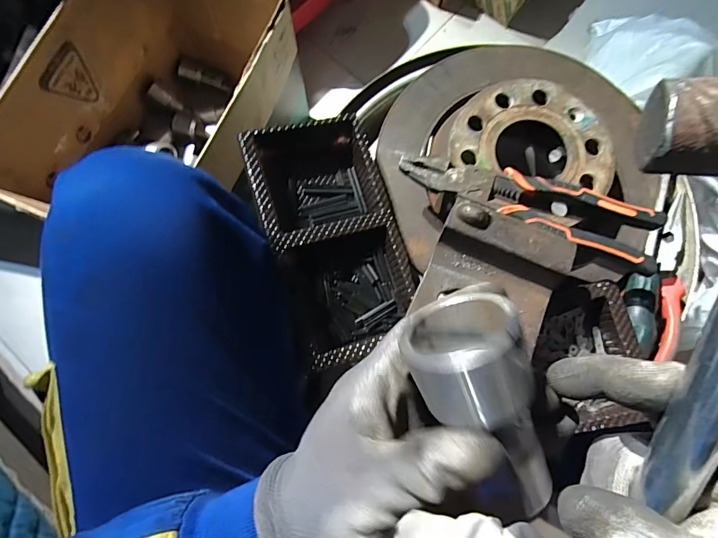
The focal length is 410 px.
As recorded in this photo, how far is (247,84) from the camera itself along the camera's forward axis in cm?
49.3

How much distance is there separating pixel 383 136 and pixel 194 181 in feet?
0.676

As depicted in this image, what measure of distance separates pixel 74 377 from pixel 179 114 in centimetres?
54.2

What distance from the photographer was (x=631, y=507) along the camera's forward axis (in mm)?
142

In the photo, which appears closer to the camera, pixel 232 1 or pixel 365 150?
pixel 365 150

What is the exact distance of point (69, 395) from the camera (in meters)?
0.248

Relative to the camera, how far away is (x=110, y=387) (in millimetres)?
252

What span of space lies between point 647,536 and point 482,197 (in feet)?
0.830

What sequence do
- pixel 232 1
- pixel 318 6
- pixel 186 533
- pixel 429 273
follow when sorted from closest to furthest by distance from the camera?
1. pixel 186 533
2. pixel 429 273
3. pixel 232 1
4. pixel 318 6

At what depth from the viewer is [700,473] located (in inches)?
6.05

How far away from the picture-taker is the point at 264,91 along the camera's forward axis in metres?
0.534

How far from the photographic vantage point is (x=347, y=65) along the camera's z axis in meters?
0.810

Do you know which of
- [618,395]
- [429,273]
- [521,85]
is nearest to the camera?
[618,395]

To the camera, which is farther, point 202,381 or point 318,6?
point 318,6

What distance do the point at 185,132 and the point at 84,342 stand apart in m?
0.512

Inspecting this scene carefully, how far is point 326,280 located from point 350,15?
0.623 meters

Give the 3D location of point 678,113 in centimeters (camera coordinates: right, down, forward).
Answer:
(8.0, -3.9, 10.3)

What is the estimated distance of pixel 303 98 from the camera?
69.5 cm

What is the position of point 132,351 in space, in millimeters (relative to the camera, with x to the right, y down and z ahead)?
(-137, 50, 251)

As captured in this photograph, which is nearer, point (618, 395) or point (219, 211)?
point (618, 395)

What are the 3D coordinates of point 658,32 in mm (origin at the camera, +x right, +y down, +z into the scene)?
(459, -362, 631)

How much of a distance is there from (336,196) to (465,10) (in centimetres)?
63.0

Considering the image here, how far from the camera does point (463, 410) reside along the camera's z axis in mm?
167
